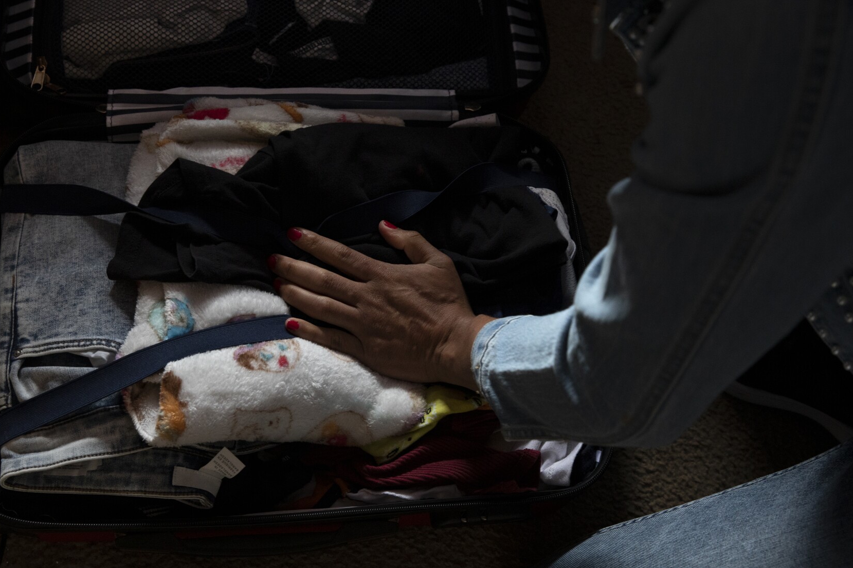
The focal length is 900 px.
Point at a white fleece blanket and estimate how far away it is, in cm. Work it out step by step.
Pixel: (252, 369)
Edge pixels: (190, 104), (279, 440)
Size in pixels = sqrt((279 - 190)^2 + (440 - 104)^2) = 348 px
Real size: about 27.4 cm
Depth = focal length * real size / size in pixels = 900 * 27.4 / 348 = 70.9 cm
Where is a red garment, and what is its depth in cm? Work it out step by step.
Pixel: (438, 459)
Edge pixels: (302, 461), (539, 457)
Size in pixels = sqrt((539 - 302)^2 + (461 - 457)^2) = 237 px
Real size: about 19.5 cm
Depth = focal length * real size / size in pixels = 900 * 19.5 / 237 = 74.1 cm
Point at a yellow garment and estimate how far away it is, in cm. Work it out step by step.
Pixel: (427, 420)
Edge pixels: (371, 455), (469, 392)
Size in pixels = sqrt((469 - 371)^2 + (455 - 392)^2) = 117 px
Real size: about 9.4 cm
Depth = focal length * real size / size in pixels = 900 * 9.4 / 117 = 72.3 cm
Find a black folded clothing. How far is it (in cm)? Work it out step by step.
Pixel: (348, 179)
Edge pixels: (126, 216), (552, 219)
Size in pixels = sqrt((552 - 126)^2 + (219 - 216)^2) = 426 px
Real size: about 36.0 cm
Depth = focal length * real size / size in pixels = 900 * 36.0 / 426 = 76.1 cm
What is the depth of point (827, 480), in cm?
66.5
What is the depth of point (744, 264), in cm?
46.6
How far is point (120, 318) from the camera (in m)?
0.742
